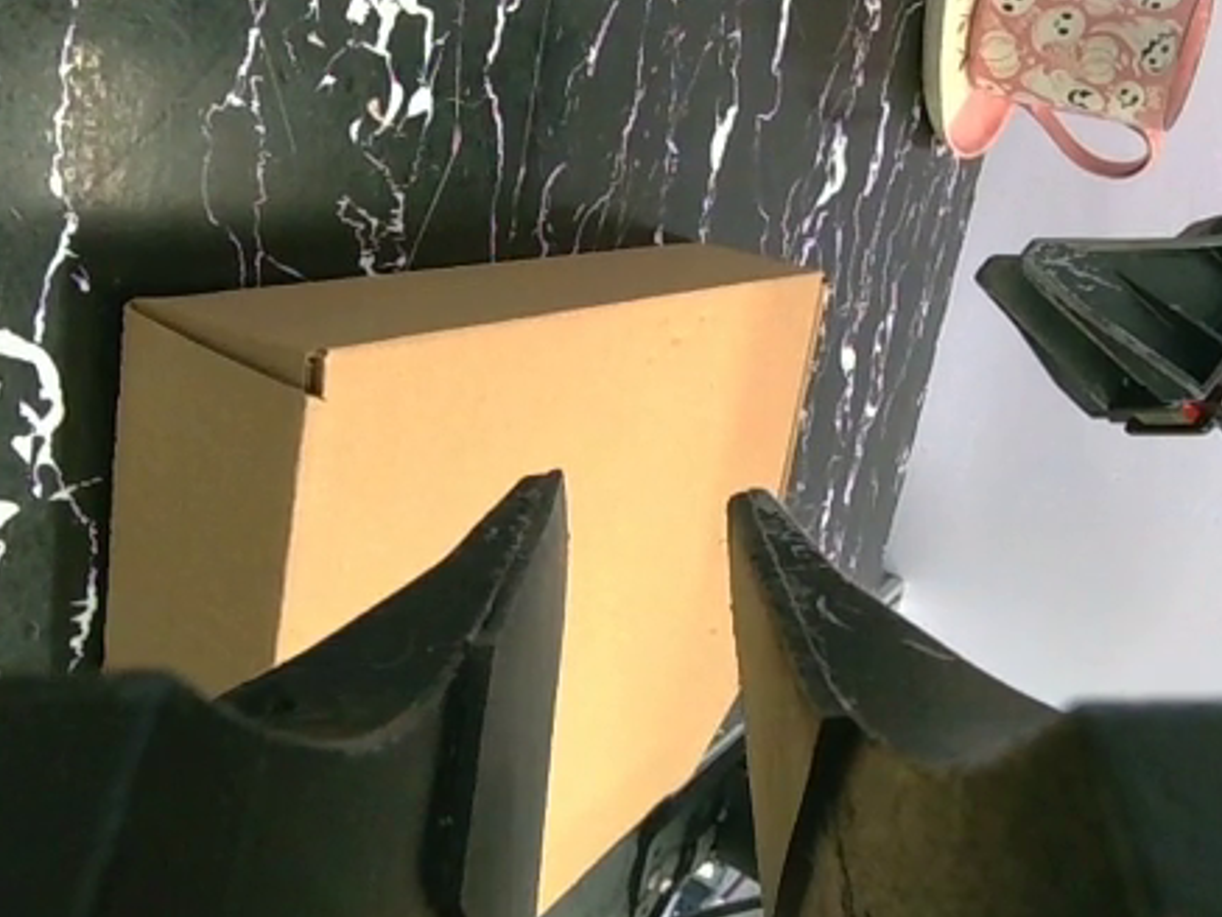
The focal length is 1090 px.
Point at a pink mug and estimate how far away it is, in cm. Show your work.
Position in the image: (1094, 37)
Endpoints: (970, 40), (1192, 83)
Size in the image = sqrt((1192 - 970)^2 + (83 - 40)^2) = 226 px
Actual size ≈ 12.5 cm
Depth = focal length * actual size / size in the image = 1090 * 12.5 / 226 = 60.3 cm
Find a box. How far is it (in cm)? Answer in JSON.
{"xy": [317, 434], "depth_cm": 22.0}
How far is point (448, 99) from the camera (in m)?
0.312
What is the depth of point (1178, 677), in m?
0.826
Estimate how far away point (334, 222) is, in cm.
29.0
